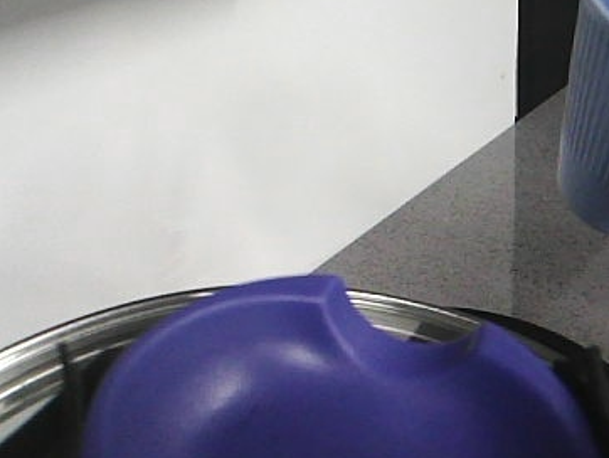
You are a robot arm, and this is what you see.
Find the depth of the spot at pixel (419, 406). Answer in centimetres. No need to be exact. 10 cm.
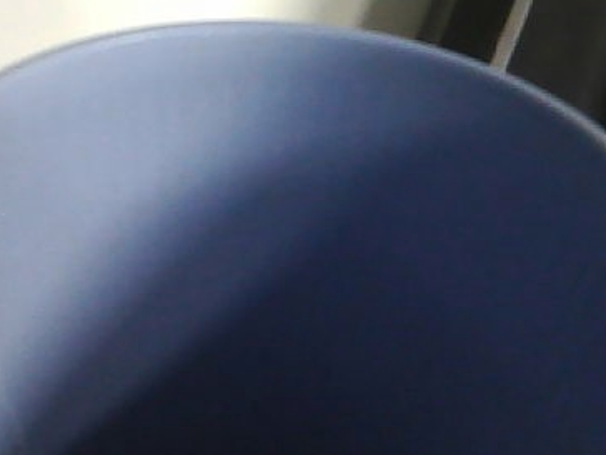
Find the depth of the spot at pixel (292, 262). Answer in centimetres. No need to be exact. 14 cm.
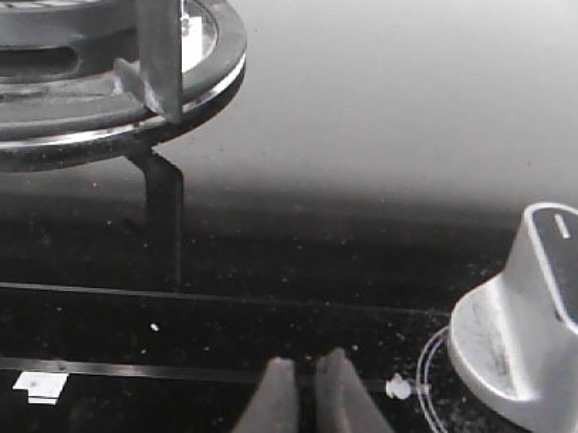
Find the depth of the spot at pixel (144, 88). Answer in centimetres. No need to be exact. 25 cm.
